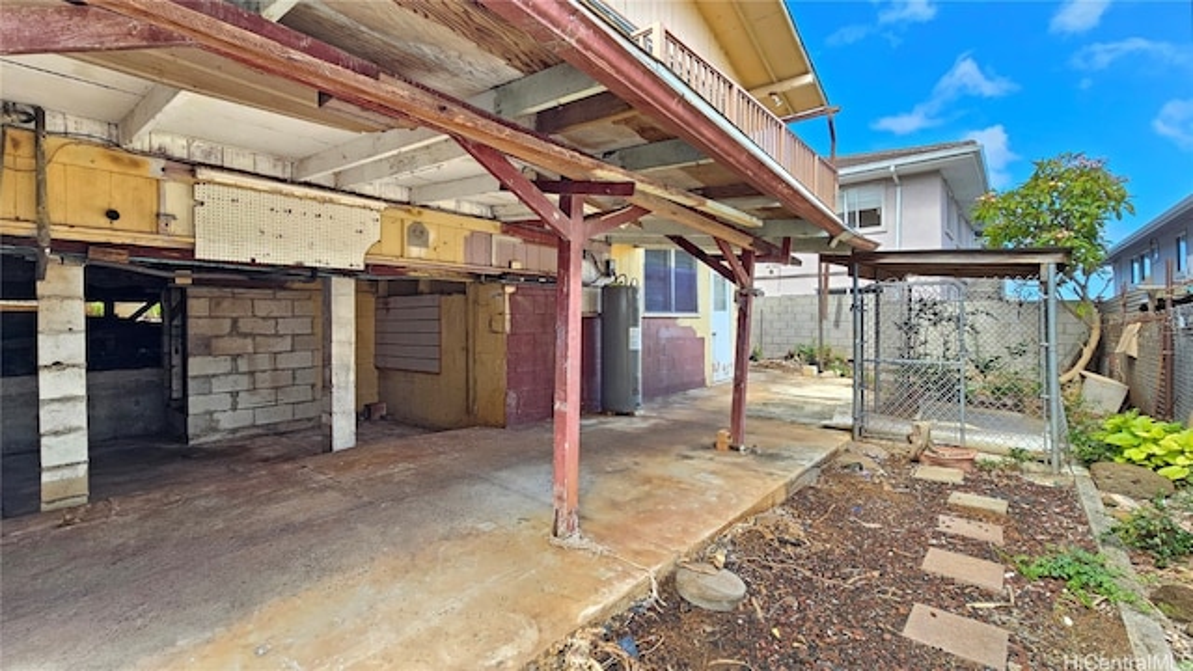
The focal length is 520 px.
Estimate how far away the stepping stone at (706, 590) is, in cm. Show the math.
Edge pixels: (674, 574), (745, 597)
Physical size ≈ 40.2 cm
Apparent size = √((745 − 674)² + (597 − 574)²) = 75 px
Distance from the camera = focal length × physical size / apparent size = 520 × 40.2 / 75 = 278.7 cm
